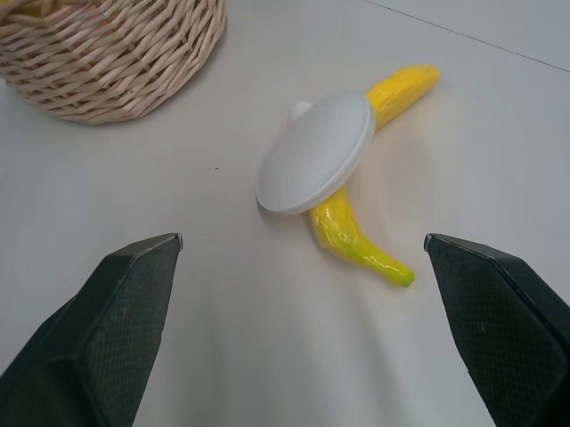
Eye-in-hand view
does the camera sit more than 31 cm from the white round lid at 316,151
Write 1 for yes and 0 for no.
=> 0
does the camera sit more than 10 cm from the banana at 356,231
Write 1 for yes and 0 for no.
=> 1
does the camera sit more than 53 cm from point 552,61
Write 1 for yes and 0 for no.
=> 0
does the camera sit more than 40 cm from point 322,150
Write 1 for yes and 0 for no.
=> 0
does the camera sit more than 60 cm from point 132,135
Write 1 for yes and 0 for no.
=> 0
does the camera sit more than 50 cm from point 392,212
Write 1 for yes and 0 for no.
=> 0
